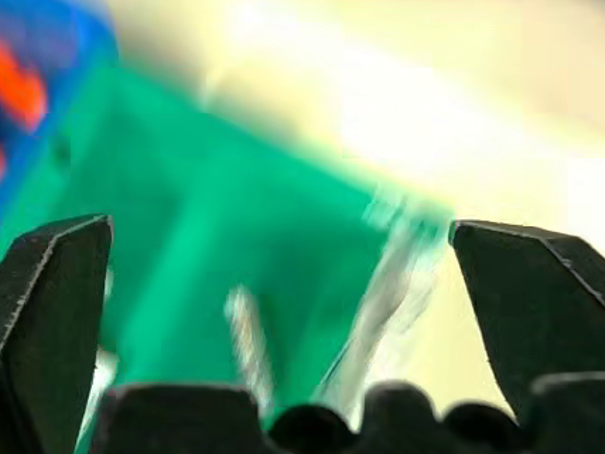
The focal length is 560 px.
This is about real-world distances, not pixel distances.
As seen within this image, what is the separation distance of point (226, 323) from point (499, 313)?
0.129 meters

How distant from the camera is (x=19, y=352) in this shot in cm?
5.8

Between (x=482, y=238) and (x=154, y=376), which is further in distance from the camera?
(x=154, y=376)

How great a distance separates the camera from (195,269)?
203mm

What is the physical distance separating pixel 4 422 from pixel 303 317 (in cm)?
14.2

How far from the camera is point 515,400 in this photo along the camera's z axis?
0.085 meters

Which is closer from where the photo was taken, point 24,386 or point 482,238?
point 24,386

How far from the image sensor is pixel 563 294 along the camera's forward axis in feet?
0.245

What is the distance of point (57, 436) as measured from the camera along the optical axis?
66 millimetres

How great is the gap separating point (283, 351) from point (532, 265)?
129 mm

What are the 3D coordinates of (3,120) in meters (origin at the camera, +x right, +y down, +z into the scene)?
(-0.111, -0.039, 0.196)

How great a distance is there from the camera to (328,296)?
0.623ft

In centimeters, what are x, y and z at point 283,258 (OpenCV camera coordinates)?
(-0.7, 1.1, 19.8)

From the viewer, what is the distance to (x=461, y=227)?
0.101 meters

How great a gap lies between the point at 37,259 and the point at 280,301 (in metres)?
0.137

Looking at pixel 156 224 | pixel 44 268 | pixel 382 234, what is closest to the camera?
pixel 44 268

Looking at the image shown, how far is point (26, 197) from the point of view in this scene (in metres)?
0.143

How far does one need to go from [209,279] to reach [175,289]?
0.042 ft

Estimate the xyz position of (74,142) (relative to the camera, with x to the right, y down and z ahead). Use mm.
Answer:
(-66, -25, 155)

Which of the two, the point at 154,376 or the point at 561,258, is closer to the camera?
the point at 561,258

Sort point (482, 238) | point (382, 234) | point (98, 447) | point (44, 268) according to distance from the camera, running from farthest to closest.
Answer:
point (382, 234)
point (482, 238)
point (44, 268)
point (98, 447)

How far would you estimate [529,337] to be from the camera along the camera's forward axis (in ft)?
0.269
